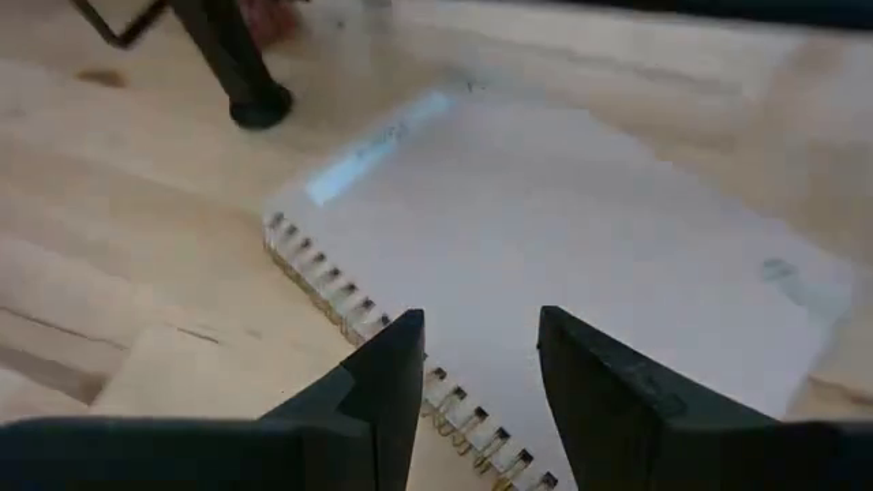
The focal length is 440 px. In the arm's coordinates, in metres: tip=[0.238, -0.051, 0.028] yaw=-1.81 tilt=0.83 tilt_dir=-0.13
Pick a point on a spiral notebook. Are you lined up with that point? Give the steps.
Spiral notebook: pixel (573, 259)
Going straight down, the gripper lands at: (485, 361)
Offset right in the picture ≈ 0.034 m
Offset up in the picture ≈ 0.037 m
Picture right, in the arm's axes = (cos(yaw), sin(yaw)) = (cos(-1.81), sin(-1.81)) = (-0.237, -0.972)
Picture up, in the arm's axes = (-sin(yaw), cos(yaw)) = (0.972, -0.237)
Move = offset right * picture right + offset up * picture up = 0.034 * (-0.237, -0.972) + 0.037 * (0.972, -0.237) = (0.028, -0.042) m
Target = tip + move = (0.238, -0.051) + (0.028, -0.042) = (0.266, -0.093) m
Length of the move = sqrt(0.028^2 + (-0.042)^2) = 0.050 m
Lined up (within 0.02 m)? 0.050 >= 0.02, so no
